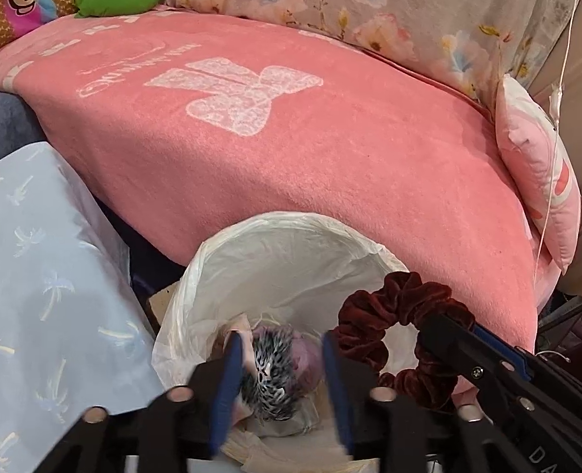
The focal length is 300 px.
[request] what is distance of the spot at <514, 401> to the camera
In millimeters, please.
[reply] 65
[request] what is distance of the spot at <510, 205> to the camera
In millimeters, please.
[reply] 423
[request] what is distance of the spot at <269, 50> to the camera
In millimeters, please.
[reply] 555
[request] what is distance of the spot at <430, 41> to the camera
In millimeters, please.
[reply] 615
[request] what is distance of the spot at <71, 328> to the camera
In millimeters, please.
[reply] 191
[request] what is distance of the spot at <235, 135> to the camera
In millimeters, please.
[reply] 328
